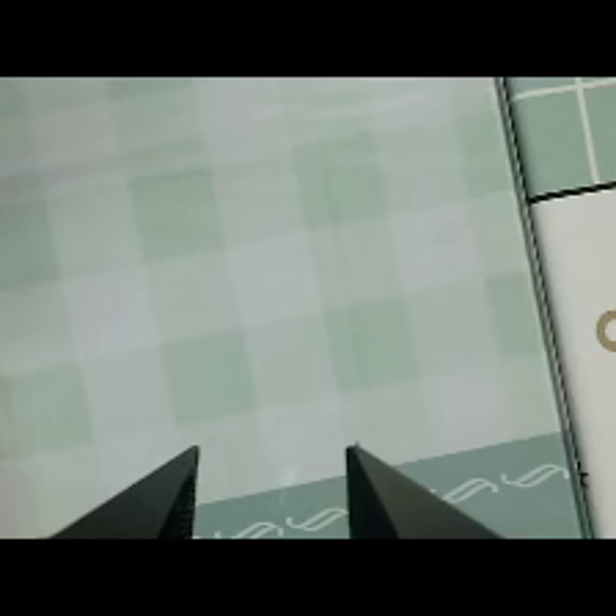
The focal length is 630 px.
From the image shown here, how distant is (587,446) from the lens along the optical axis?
294 mm

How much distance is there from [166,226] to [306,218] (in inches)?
2.66

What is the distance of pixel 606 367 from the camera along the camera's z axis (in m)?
0.289

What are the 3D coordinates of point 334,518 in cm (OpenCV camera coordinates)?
(3.2, 8.4, 30.1)

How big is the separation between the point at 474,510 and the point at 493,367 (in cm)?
6.8

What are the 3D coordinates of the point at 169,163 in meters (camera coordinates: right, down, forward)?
(-0.047, -0.087, 0.305)

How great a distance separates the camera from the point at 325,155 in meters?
0.301

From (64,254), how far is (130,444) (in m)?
0.097

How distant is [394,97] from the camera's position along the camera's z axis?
11.97 inches

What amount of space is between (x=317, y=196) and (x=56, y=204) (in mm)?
126

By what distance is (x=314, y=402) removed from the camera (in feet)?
0.990

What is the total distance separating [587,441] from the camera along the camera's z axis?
11.56 inches

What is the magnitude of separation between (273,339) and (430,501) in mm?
160

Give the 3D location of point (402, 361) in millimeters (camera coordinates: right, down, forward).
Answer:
(65, 9, 300)

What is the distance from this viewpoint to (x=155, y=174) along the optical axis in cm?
30.5

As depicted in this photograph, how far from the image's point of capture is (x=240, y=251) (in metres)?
0.303

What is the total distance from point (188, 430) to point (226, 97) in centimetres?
16.2

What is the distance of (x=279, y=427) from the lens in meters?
0.302
